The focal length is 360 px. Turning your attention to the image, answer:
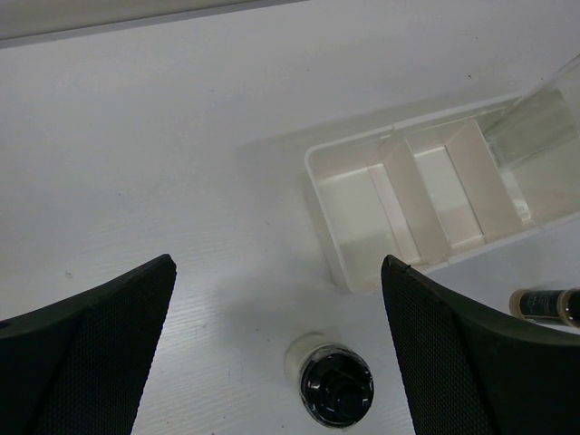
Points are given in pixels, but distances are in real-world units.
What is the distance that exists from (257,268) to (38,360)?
0.323 meters

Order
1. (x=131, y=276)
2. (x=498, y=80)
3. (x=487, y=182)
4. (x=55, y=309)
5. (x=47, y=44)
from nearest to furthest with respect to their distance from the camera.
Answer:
(x=55, y=309), (x=131, y=276), (x=487, y=182), (x=47, y=44), (x=498, y=80)

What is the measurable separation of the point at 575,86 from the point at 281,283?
338 millimetres

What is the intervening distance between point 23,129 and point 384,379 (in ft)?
1.595

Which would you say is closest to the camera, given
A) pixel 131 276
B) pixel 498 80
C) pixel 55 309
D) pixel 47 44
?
pixel 55 309

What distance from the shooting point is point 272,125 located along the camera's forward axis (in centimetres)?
43.0

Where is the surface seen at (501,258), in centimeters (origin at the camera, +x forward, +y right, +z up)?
(42.7, 25.6, -4.6)

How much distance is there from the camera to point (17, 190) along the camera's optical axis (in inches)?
14.96

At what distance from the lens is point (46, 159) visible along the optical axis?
0.391m

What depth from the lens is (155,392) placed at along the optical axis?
1.155 feet

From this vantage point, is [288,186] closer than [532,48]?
Yes

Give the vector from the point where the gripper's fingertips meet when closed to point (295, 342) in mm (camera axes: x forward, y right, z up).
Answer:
(224, 12, -111)

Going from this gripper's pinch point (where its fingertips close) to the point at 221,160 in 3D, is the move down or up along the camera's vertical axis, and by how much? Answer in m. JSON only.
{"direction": "up", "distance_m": 0.086}

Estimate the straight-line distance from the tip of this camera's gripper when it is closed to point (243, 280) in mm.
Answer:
246

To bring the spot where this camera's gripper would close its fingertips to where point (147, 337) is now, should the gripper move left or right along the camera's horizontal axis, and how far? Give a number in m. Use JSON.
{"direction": "left", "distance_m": 0.043}

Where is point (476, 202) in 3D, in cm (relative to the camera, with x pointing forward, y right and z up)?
(42.1, 22.2, 2.2)

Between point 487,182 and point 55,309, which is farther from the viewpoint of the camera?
point 487,182

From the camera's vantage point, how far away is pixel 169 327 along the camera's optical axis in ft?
1.204

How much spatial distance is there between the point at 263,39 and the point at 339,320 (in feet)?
1.181

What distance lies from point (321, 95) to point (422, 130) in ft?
0.462

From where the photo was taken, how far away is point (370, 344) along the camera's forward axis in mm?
387

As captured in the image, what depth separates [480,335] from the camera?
7.0cm

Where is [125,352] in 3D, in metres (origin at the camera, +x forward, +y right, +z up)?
(0.105, -0.049, -0.039)

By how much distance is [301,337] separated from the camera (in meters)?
0.378

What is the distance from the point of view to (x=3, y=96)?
402mm

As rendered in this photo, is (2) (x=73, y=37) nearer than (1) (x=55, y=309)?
No

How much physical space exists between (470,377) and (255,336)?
12.73 inches
